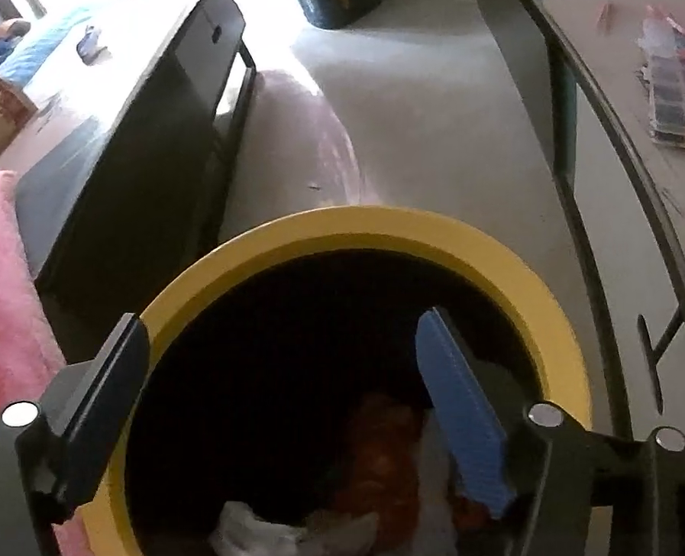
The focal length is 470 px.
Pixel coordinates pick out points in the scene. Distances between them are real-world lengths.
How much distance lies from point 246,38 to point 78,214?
4.657ft

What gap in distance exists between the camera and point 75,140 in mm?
728

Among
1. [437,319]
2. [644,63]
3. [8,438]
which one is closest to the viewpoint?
[8,438]

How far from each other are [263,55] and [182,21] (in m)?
0.66

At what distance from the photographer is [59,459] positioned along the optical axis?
0.210 feet

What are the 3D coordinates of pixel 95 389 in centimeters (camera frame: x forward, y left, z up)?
(8.1, 4.7, -2.3)

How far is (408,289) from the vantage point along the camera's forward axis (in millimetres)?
288

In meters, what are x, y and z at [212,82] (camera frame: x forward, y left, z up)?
(1.139, 0.339, 0.518)

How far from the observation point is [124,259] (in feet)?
2.35

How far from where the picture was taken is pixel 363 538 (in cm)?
35.0

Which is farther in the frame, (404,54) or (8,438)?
(404,54)

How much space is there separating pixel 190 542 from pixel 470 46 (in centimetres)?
137.3

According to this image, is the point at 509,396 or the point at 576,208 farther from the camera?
the point at 576,208

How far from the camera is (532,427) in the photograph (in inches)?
2.97

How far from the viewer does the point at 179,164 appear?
923mm

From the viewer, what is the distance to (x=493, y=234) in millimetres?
870

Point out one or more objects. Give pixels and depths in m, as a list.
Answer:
- yellow-rimmed trash bin (545, 302): 0.210 m
- crumpled white plastic bag (270, 554): 0.253 m

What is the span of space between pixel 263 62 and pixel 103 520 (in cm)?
163.9
